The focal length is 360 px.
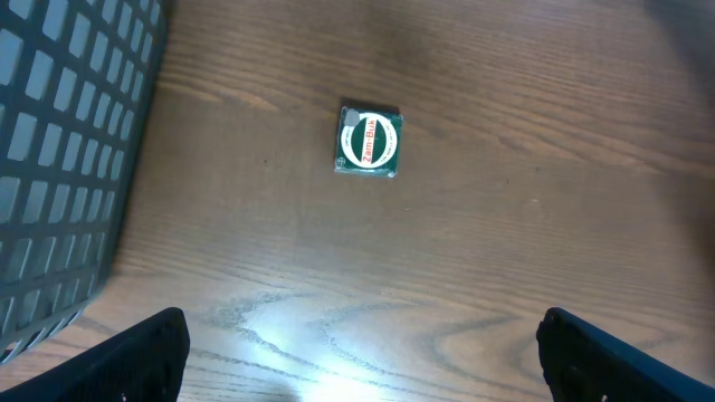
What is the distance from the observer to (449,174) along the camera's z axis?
0.392 m

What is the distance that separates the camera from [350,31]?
0.393m

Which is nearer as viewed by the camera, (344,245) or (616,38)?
(344,245)

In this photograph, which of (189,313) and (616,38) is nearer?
(189,313)

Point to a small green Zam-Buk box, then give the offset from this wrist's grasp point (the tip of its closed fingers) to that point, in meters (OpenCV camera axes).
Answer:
[368,142], offset (0.008, -0.093, 0.267)

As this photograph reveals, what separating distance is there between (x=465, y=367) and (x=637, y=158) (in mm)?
310

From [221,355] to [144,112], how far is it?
25.3cm

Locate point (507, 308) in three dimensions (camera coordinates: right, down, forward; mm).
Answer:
(158, 115, 388)

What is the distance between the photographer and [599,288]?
1.310 feet

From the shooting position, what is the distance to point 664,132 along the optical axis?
0.420 meters

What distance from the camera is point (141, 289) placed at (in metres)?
0.355

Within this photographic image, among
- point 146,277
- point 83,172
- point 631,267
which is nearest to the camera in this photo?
point 83,172

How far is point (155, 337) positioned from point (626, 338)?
0.480 metres

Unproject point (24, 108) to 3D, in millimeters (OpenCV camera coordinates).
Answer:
(-185, -51, 197)

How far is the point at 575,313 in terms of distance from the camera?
395mm

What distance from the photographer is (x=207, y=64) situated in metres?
0.376

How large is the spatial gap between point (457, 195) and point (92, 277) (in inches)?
13.95

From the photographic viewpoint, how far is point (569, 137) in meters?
0.408
